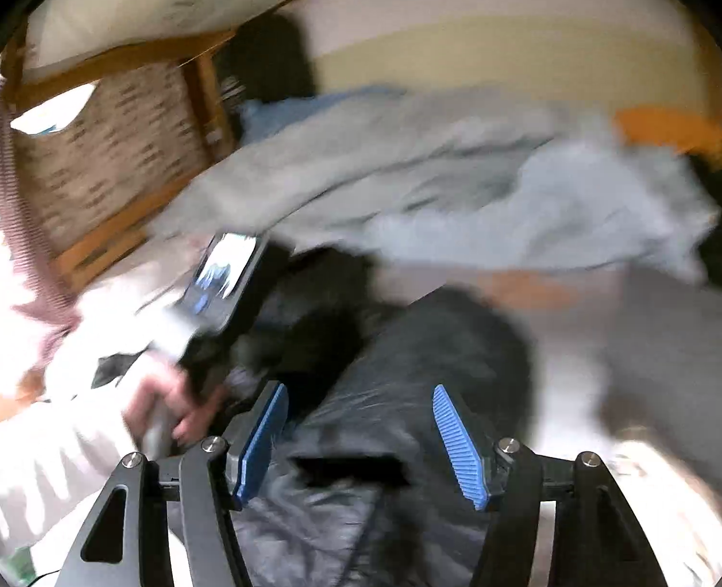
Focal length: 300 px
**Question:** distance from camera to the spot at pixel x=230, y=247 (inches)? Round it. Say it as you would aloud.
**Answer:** Nine inches

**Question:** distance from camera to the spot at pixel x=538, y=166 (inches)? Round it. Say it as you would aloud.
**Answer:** Sixteen inches

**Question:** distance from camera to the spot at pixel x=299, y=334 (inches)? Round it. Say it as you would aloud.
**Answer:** Fourteen inches

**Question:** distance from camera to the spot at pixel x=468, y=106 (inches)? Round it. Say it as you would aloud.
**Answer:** Twenty-one inches

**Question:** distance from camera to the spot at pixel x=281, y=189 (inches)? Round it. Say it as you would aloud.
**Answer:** Twenty-six inches

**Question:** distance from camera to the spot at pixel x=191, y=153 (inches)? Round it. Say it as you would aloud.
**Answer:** Forty-one inches

